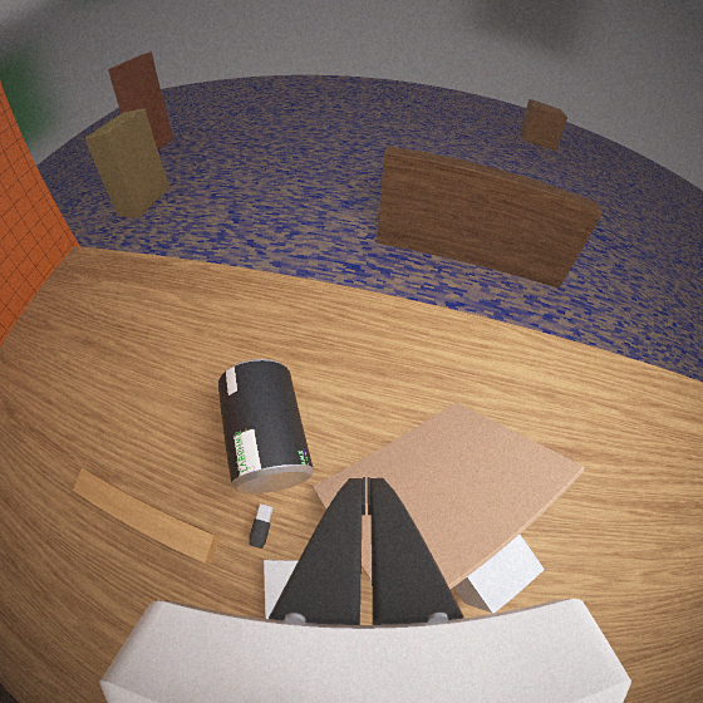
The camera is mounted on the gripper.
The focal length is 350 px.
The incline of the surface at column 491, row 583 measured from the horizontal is 0 deg.
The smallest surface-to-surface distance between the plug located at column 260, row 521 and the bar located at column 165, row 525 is 3.1 cm.
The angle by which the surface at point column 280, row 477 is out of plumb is 1 deg.
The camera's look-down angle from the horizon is 57 deg.
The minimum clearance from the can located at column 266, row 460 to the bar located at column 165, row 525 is 5.1 cm.
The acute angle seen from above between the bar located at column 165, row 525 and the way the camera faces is 77 deg.
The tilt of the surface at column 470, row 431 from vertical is 50 deg.
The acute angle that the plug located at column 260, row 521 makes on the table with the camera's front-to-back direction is 11 deg.
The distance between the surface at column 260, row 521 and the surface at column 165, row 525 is 9.7 cm.
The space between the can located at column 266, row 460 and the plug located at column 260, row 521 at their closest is 1.0 cm.
